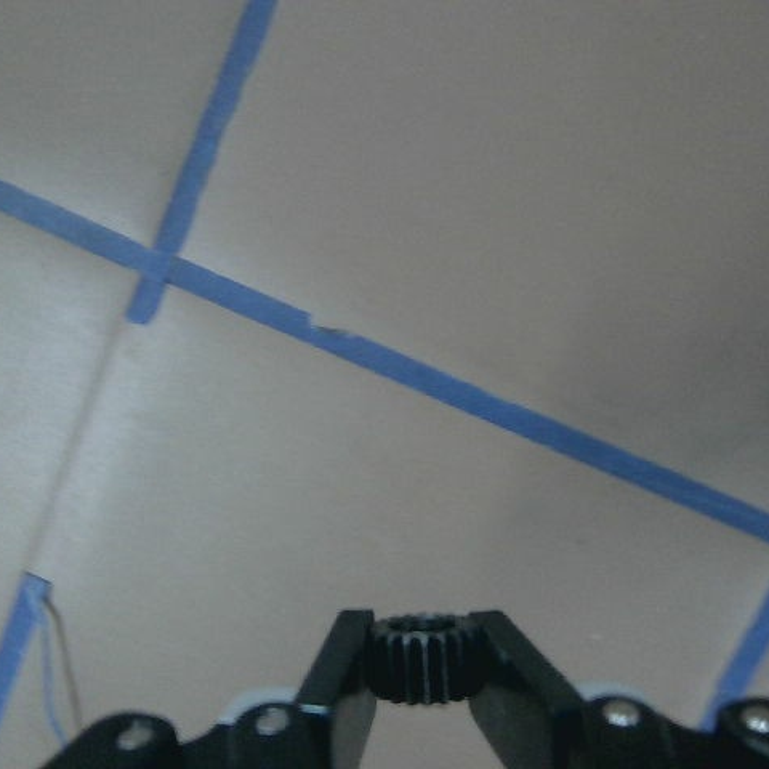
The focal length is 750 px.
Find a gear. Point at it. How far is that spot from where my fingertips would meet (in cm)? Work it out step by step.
Where the fingertips would meet: pixel (420, 652), depth: about 16.0 cm
Gear: pixel (423, 657), depth: about 13.5 cm
Forward = object depth - fingertip depth = 13.5 - 16.0 = -2.5 cm
Right of the fingertips: about -0.1 cm
Down from the fingertips: about -0.8 cm
Distance = sqrt(forward^2 + right^2 + down^2) = sqrt((-2.5)^2 + (-0.1)^2 + (-0.8)^2) = 2.6 cm
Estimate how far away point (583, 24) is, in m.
0.238
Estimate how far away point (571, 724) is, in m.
0.107
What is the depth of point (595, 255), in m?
0.246
